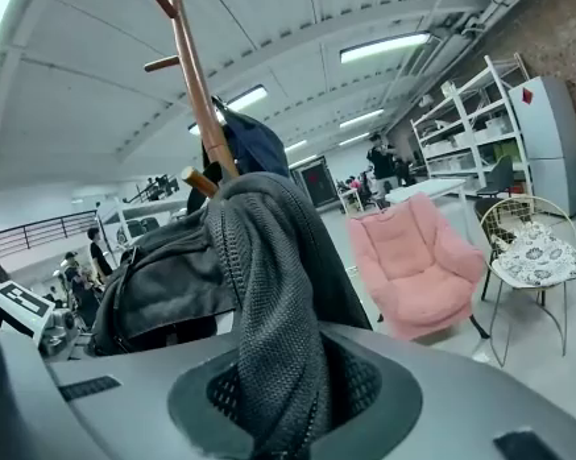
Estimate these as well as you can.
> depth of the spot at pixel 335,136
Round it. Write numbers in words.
Four hundred ninety centimetres
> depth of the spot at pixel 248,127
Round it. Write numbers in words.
Twenty-nine centimetres
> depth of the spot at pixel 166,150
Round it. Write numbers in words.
Three hundred thirty-six centimetres
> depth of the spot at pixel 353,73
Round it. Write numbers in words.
Two hundred eighty-six centimetres
